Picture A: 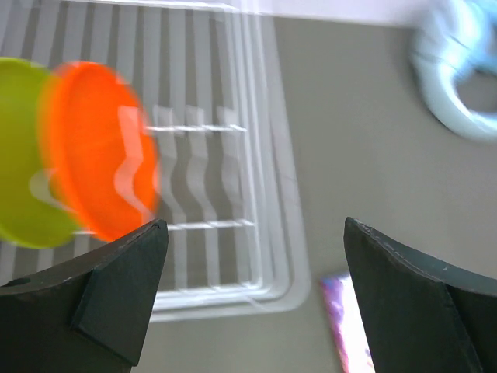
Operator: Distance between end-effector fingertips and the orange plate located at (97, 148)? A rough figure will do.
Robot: 6 inches
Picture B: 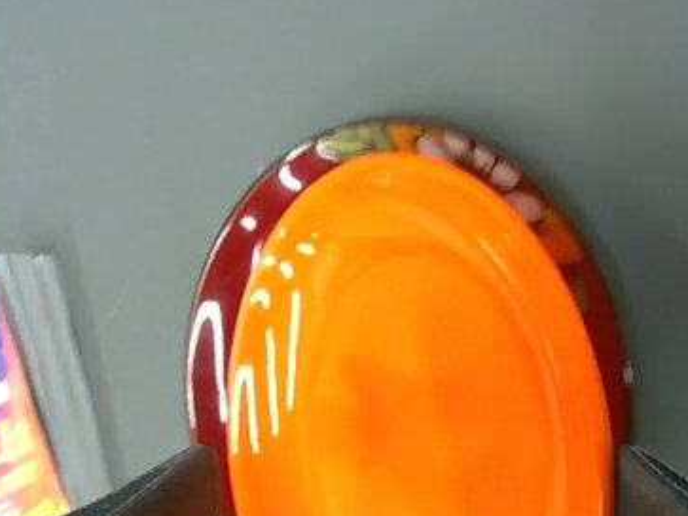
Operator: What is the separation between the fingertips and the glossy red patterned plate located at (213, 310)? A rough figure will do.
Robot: 4 inches
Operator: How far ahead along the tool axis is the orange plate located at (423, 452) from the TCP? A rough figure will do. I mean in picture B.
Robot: 1 inch
